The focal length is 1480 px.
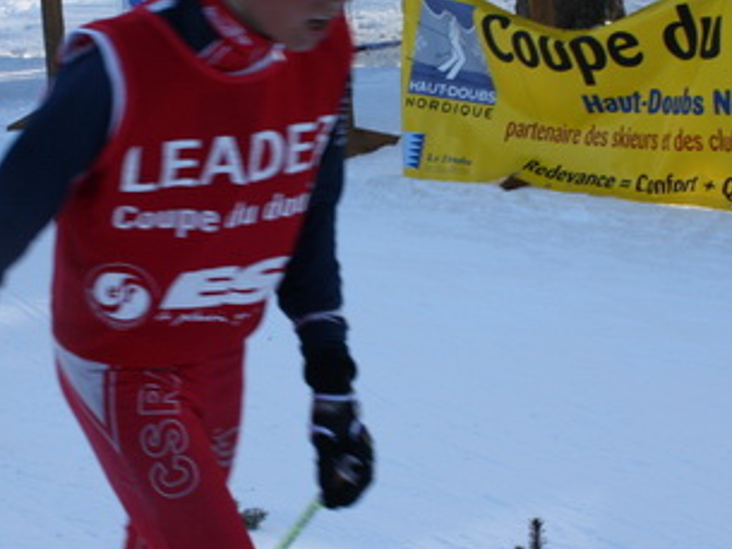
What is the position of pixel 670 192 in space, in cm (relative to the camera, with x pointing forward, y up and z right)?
(845, 46, 171)

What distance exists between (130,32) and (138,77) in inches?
3.0

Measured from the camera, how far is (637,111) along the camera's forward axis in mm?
8523

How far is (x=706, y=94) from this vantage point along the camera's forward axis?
8.24 meters

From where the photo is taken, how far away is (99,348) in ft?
8.06

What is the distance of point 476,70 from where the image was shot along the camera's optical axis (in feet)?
30.1

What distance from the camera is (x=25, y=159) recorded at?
7.20 feet

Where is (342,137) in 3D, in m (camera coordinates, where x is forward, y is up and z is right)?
(2.75, 0.25, -0.05)

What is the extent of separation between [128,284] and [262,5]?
19.6 inches

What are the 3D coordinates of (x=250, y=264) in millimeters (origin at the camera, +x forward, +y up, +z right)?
(2524, 17, -198)

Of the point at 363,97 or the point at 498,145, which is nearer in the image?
the point at 498,145

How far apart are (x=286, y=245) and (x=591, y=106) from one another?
635 cm

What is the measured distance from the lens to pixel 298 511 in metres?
4.68

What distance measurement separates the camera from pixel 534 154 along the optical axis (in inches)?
354

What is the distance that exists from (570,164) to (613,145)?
0.30m

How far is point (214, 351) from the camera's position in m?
2.56

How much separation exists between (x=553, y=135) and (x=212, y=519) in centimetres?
670

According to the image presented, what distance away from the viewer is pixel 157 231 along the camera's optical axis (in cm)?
235

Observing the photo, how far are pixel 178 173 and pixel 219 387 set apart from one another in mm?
451
